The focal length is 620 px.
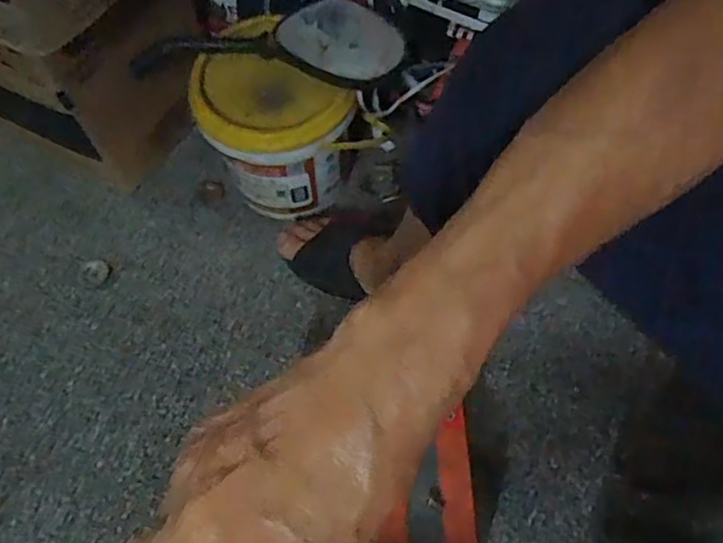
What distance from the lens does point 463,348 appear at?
0.214 m

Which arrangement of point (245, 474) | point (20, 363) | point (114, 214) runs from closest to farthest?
point (245, 474), point (20, 363), point (114, 214)

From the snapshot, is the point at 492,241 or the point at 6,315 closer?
the point at 492,241

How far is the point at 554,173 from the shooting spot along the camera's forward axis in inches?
8.73

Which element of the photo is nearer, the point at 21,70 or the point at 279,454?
the point at 279,454

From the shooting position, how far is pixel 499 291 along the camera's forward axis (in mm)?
217

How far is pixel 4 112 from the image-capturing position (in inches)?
28.32

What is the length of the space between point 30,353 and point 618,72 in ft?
2.173

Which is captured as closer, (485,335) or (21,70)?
(485,335)

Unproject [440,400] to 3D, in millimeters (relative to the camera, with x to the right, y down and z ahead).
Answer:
(27, 44, 212)

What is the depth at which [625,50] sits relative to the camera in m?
0.241

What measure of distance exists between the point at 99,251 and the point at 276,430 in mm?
600

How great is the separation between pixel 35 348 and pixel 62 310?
0.161ft

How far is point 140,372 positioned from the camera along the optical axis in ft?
2.213

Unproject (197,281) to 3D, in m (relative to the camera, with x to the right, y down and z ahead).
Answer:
(-0.192, 0.012, 0.729)

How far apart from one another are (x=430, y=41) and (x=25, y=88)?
42.3cm

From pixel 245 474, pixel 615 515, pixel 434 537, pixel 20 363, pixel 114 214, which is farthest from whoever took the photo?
pixel 114 214

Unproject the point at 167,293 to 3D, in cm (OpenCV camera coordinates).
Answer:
(-22.5, 2.6, 72.1)

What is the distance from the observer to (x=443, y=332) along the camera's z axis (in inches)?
8.46

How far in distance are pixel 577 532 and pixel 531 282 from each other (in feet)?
1.568

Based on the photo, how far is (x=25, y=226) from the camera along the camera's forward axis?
0.743 meters

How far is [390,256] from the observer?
1.940 ft

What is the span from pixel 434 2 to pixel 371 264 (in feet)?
0.976
